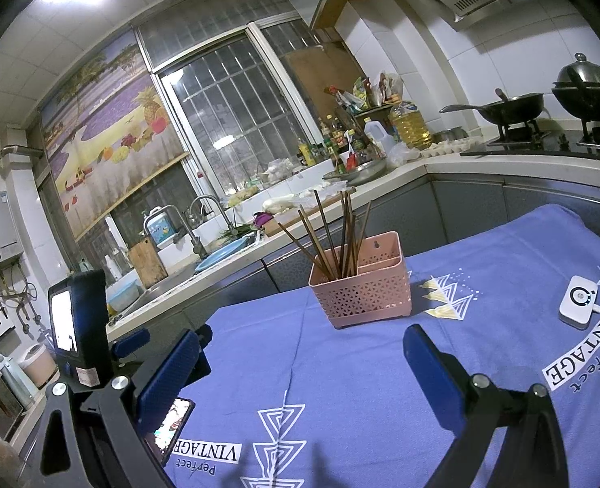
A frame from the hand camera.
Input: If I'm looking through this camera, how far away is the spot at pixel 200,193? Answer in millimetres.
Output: It's 1374 mm away.
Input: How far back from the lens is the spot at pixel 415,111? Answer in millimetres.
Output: I'd estimate 995 mm.
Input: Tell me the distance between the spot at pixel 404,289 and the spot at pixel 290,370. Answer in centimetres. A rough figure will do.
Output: The distance is about 24 cm.
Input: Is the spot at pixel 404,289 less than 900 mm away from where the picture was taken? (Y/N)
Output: Y
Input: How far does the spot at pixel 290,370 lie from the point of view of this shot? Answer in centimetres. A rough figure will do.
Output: 40 cm or so.
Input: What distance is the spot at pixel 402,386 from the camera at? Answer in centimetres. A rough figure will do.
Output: About 27 cm.
